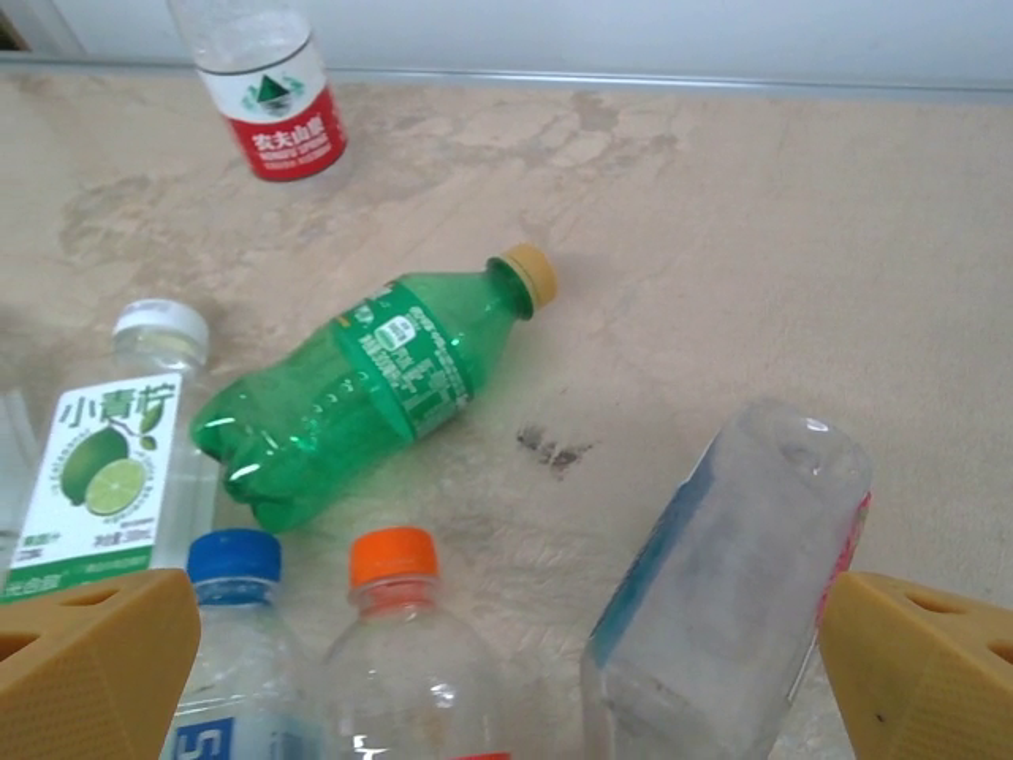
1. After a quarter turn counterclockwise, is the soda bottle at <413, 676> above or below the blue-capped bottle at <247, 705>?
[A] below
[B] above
B
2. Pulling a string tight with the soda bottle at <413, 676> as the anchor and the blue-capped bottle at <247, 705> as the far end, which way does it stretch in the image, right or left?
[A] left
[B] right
A
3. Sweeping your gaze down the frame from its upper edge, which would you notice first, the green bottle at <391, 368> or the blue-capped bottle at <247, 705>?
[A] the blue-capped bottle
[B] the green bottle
B
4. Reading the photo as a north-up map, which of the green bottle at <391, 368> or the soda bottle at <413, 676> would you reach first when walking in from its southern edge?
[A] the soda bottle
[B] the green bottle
A
